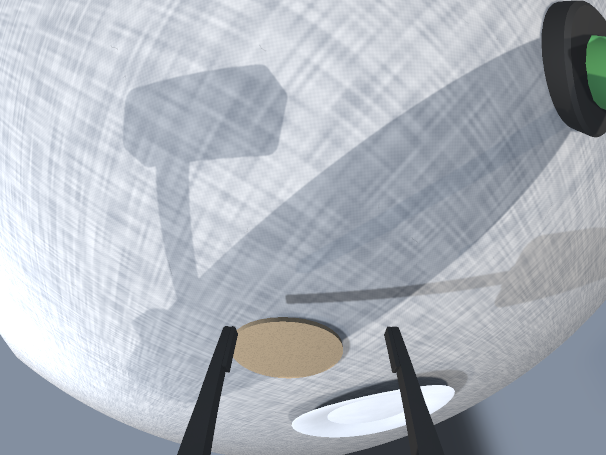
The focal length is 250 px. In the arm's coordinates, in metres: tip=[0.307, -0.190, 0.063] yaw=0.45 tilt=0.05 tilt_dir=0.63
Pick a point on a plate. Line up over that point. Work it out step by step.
Plate: at (367, 413)
Spot straight below the gripper: (309, 299)
Error right in the picture ≈ 0.084 m
Error up in the picture ≈ -0.260 m
Picture right, in the arm's axes = (cos(yaw), sin(yaw)) = (cos(0.45), sin(0.45)) = (0.900, 0.435)
Picture up, in the arm's axes = (-sin(yaw), cos(yaw)) = (-0.435, 0.900)
Move = error right × picture right + error up × picture up = 0.084 × (0.900, 0.435) + (-0.260) × (-0.435, 0.900) = (0.189, -0.197) m
Target = tip + move = (0.307, -0.190) + (0.189, -0.197) = (0.496, -0.387) m
Length of the move = √(0.189² + (-0.197)²) = 0.273 m
Lined up before the move (within 0.02 m)? 0.273 ≥ 0.02, so no
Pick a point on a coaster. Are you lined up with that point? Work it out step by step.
Coaster: at (287, 347)
Spot straight below the gripper: (309, 299)
Error right in the picture ≈ -0.017 m
Error up in the picture ≈ -0.051 m
Picture right, in the arm's axes = (cos(yaw), sin(yaw)) = (cos(0.45), sin(0.45)) = (0.900, 0.435)
Picture up, in the arm's axes = (-sin(yaw), cos(yaw)) = (-0.435, 0.900)
Move = error right × picture right + error up × picture up = -0.017 × (0.900, 0.435) + (-0.051) × (-0.435, 0.900) = (0.007, -0.053) m
Target = tip + move = (0.307, -0.190) + (0.007, -0.053) = (0.314, -0.243) m
Length of the move = √(0.007² + (-0.053)²) = 0.053 m
Lined up (within 0.02 m)? 0.053 ≥ 0.02, so no
